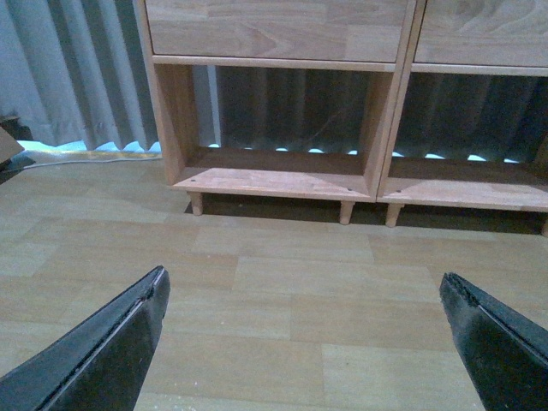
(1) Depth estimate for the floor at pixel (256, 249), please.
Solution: about 92.8 cm
